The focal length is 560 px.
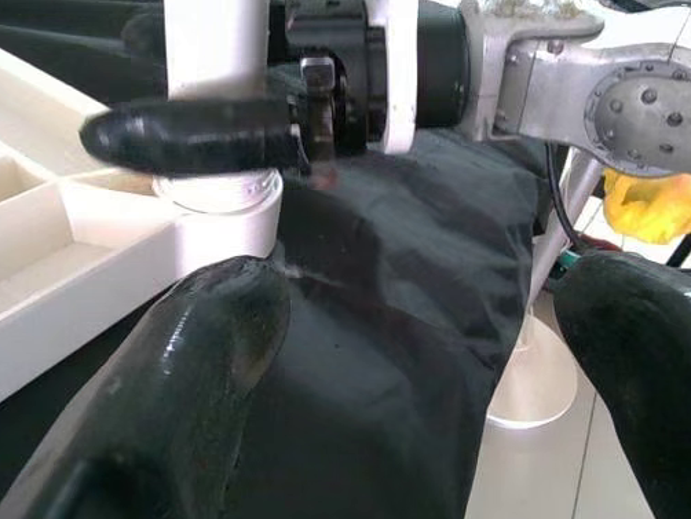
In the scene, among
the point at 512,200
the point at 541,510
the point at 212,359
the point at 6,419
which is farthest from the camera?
the point at 541,510

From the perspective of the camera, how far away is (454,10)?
206 mm

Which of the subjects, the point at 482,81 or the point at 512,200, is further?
the point at 512,200

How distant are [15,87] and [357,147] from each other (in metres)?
0.200

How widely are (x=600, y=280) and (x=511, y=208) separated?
0.269 metres

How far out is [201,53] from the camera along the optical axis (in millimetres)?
196

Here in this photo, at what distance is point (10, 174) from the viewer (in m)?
0.246

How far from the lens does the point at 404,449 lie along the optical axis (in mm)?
222

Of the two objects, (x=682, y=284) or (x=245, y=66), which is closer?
(x=682, y=284)

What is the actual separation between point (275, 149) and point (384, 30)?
0.181 ft

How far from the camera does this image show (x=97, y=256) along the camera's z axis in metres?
0.243

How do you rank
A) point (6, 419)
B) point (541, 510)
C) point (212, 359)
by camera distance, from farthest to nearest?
point (541, 510), point (6, 419), point (212, 359)

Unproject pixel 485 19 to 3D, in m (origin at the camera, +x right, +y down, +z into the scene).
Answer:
(0.050, -0.086, 0.196)

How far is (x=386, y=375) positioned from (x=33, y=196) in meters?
0.162

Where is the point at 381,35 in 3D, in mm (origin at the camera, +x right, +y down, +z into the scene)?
(12, -77, 189)

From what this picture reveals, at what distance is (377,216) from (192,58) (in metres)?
0.148

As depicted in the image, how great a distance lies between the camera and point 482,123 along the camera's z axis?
8.38 inches

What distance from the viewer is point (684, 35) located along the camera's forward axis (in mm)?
184

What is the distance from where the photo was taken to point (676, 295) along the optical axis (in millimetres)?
72

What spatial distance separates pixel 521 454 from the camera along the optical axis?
92.1cm

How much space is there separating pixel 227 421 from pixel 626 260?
64 mm

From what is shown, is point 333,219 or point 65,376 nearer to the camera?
point 65,376

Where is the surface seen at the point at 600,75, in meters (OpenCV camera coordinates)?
(0.092, -0.067, 0.195)
